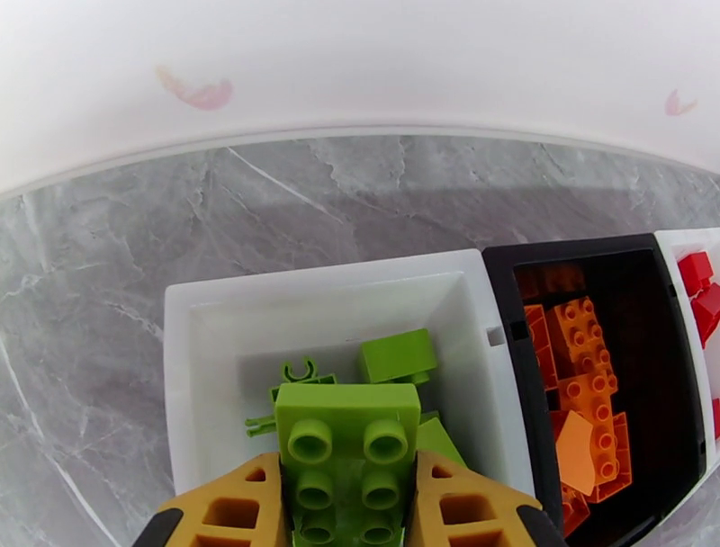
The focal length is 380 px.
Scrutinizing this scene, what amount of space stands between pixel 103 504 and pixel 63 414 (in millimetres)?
61

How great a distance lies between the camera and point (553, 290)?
0.172 metres

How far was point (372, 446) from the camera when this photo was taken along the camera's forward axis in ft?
0.240

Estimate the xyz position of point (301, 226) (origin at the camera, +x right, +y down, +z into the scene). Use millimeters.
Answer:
(-30, -36, 227)

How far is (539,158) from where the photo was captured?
268 millimetres

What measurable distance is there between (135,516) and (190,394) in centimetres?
12.3

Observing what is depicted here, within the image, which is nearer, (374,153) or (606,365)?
(606,365)

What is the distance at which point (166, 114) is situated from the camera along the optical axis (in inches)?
9.43

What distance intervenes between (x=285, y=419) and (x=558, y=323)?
17.5 cm

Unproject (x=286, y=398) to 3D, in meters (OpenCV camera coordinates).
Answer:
(-0.013, 0.023, 0.076)

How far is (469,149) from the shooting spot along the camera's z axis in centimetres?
26.3

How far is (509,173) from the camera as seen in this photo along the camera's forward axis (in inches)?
10.13

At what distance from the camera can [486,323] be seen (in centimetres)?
12.8

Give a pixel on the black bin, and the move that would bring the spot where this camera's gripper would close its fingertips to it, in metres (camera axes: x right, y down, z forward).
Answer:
[505, 270], offset (0.057, -0.054, 0.044)

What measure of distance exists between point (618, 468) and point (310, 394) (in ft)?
0.658

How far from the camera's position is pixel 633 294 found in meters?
0.165

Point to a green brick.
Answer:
(346,441)

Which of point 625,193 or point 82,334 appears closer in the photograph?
point 82,334
